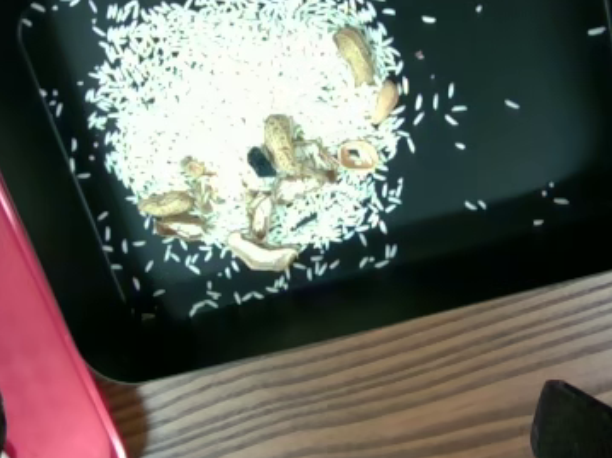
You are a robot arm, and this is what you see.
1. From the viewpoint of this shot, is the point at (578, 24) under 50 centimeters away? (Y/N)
Y
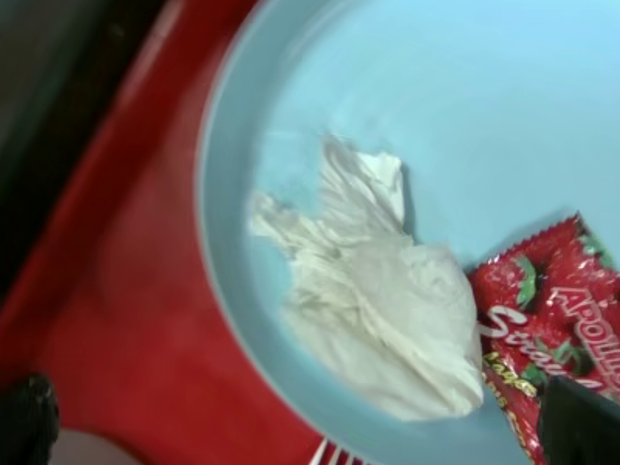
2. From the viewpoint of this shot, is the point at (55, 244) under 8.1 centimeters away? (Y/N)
N
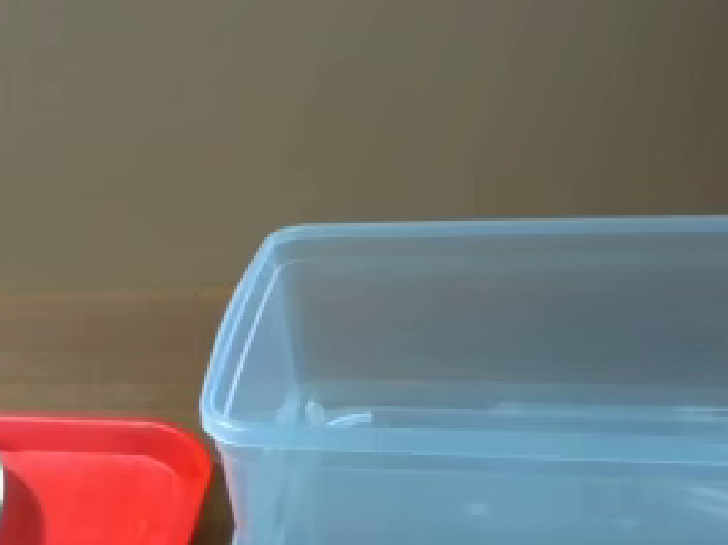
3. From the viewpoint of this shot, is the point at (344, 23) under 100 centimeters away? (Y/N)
Y
